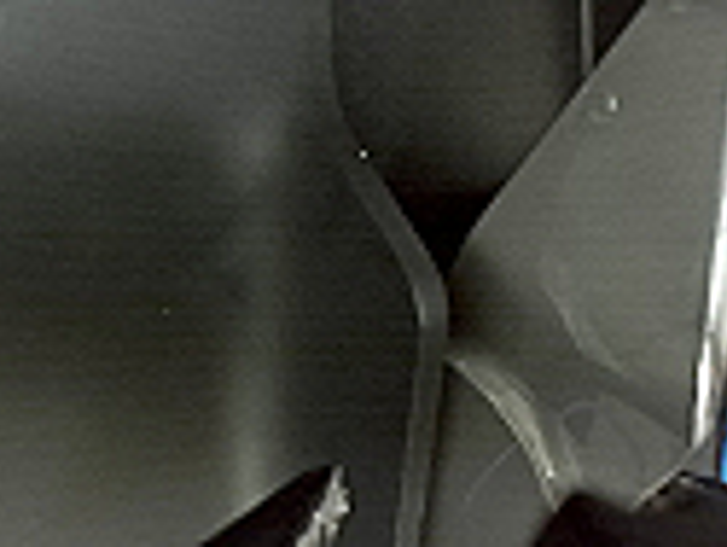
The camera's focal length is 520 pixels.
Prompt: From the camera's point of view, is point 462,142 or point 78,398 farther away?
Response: point 462,142

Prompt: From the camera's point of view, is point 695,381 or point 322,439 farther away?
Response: point 322,439

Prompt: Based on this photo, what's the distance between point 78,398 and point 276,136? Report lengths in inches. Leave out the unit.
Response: 3.2

